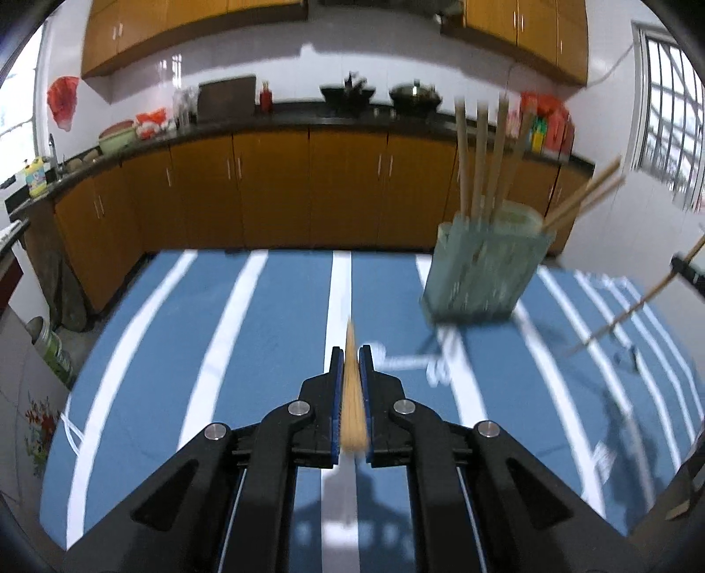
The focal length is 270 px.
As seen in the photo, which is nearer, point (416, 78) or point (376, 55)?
point (376, 55)

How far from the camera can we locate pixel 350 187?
52.35 inches

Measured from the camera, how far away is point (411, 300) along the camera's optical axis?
0.360 metres

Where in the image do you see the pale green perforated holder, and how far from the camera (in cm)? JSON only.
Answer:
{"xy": [483, 269], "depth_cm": 27.0}

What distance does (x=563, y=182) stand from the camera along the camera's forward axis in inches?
51.53

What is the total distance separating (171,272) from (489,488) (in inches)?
18.20

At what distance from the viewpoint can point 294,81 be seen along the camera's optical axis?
135.9 cm

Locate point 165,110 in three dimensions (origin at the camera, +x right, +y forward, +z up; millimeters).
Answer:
(-1324, 1282, 1249)

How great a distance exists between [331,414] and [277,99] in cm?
189.9

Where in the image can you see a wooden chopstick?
(351,388)

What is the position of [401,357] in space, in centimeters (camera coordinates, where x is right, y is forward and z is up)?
(5.4, 28.6, -7.8)

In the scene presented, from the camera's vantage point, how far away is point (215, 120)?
1379mm

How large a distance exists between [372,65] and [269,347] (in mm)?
1829

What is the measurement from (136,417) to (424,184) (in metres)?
1.466

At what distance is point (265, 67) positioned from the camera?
4.154 ft

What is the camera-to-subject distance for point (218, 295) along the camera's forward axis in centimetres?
33.8

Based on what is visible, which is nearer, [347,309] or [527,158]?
[347,309]

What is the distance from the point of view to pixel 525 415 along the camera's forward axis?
22.3 cm

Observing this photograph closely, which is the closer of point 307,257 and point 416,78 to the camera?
point 307,257
